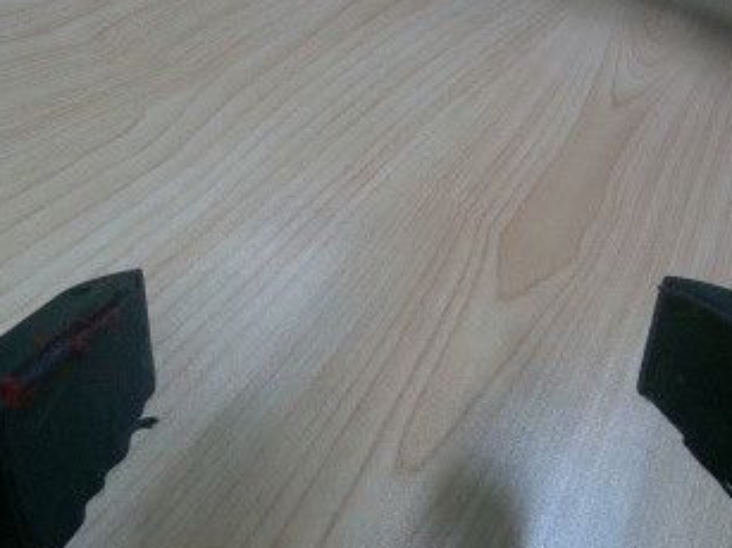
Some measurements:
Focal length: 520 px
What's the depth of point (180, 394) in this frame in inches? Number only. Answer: 4.5
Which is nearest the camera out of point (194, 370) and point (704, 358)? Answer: point (704, 358)
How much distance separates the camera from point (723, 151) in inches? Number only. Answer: 8.4
